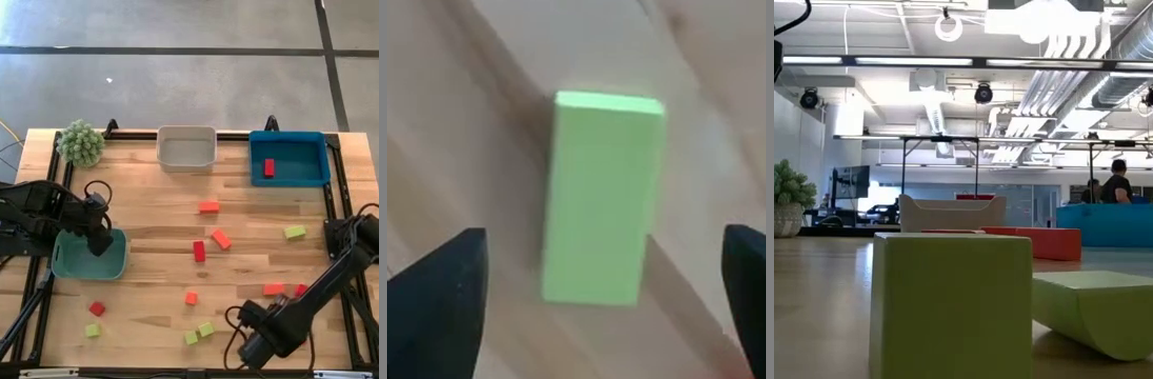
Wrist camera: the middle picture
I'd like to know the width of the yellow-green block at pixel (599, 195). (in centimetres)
3.1 cm
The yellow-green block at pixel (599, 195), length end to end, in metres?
0.064 m
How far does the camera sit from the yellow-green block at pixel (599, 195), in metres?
0.152 m
